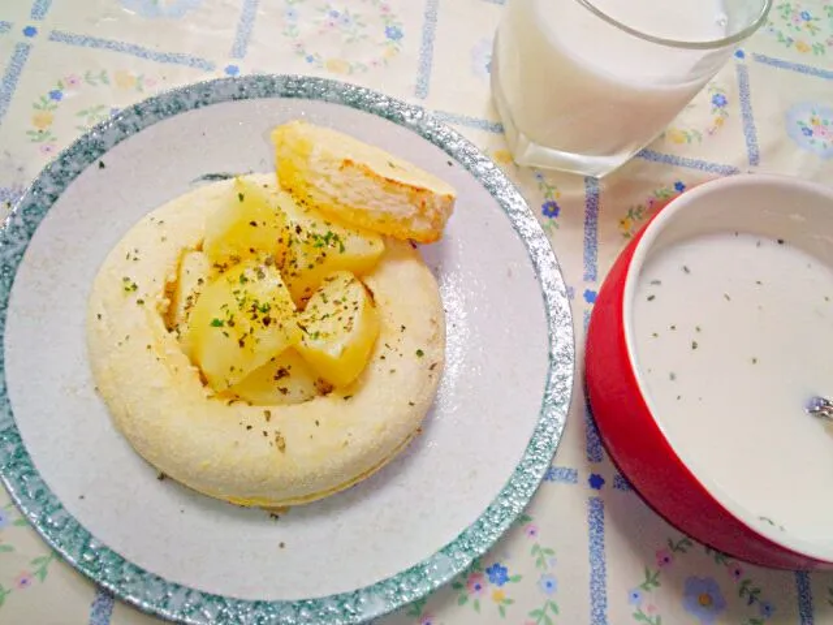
What's the potato chunk seen at (241, 323)'s width?
A: 30.3 centimeters
B: 16.0 centimeters
C: 4.4 centimeters
D: 8.4 centimeters

C

How long does the slice of muffin standing upright measure from end to end?
A: 11.9 centimeters
B: 2.3 centimeters
C: 6.9 centimeters
D: 4.0 centimeters

C

